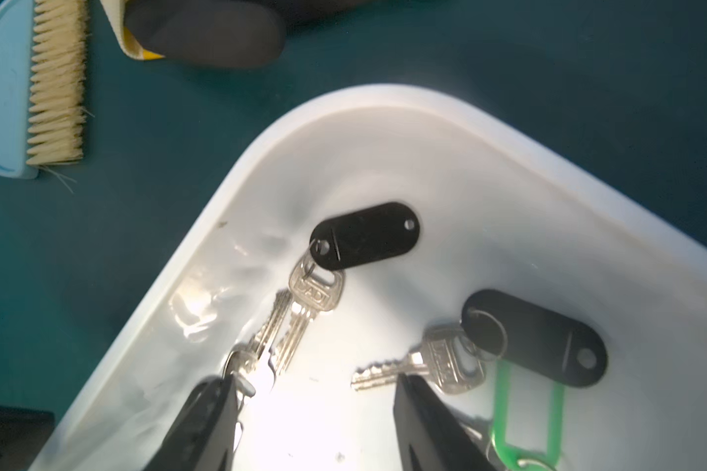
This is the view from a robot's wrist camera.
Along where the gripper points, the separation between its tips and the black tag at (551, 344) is 1.0 inches.
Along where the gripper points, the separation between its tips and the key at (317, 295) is 2.3 inches.
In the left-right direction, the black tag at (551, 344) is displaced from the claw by 3.2 inches right.
